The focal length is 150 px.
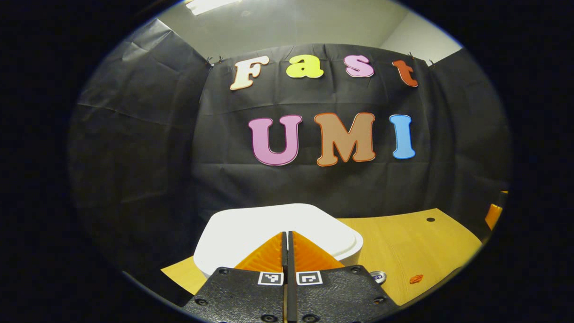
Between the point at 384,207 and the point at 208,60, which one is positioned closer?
the point at 384,207

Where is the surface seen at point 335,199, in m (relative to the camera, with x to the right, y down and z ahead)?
(0.266, 0.235, 0.757)

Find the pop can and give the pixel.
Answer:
(377, 276)

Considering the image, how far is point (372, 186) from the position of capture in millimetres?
700

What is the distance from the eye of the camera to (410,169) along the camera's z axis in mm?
608

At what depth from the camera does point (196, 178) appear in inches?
33.05

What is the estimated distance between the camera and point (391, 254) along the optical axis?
0.304 m

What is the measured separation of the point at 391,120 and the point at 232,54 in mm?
1280

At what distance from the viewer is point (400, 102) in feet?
1.938

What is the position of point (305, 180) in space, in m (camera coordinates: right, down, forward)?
(0.096, 0.114, 0.772)

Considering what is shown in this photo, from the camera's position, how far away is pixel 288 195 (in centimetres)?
79.5

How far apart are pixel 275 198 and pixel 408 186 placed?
2.525ft

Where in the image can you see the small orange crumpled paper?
(416, 278)

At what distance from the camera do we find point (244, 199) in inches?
33.43

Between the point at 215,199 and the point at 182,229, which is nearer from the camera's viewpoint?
the point at 182,229

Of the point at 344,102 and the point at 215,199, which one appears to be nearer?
the point at 344,102

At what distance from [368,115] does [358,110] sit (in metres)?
0.064

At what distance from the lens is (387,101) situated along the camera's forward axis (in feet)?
2.040

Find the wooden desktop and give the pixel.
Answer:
(411, 244)

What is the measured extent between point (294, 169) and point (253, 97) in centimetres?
55.1
